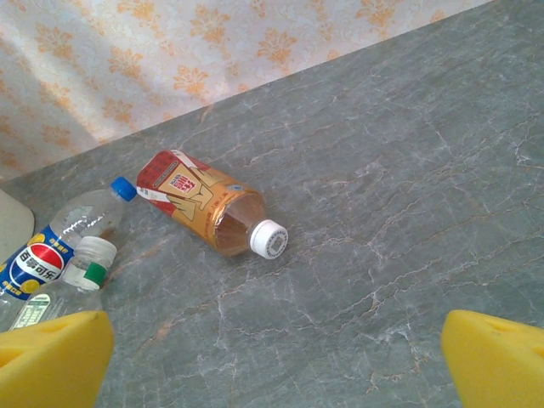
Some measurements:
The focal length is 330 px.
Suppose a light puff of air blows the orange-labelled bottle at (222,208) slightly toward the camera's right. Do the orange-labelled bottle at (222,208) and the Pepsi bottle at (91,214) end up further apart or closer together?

further apart

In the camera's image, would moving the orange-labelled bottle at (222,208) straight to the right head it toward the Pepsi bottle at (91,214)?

no

